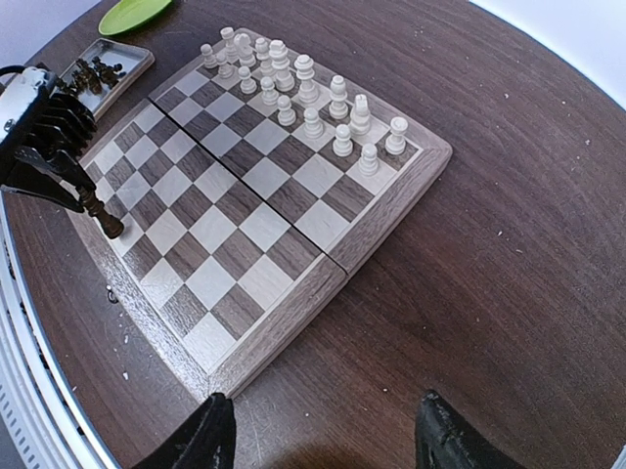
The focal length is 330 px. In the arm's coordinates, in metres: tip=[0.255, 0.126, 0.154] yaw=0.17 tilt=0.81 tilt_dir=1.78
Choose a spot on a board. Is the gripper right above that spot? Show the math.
Board: pixel (250, 224)
Where the gripper would land: (332, 383)
Offset right in the image ~ -0.058 m
Offset up in the image ~ 0.117 m
Image right, in the arm's axes = (cos(yaw), sin(yaw)) = (cos(0.17), sin(0.17)) = (0.986, 0.169)
Image up, in the arm's axes = (-sin(yaw), cos(yaw)) = (-0.169, 0.986)
Move = offset right * image right + offset up * image up = -0.058 * (0.986, 0.169) + 0.117 * (-0.169, 0.986) = (-0.077, 0.106) m
New position = tip + move = (0.255, 0.126) + (-0.077, 0.106) = (0.178, 0.232) m
Length of the move = sqrt((-0.077)**2 + 0.106**2) = 0.131 m
Lined up (within 0.02 m)? 0.131 >= 0.02, so no
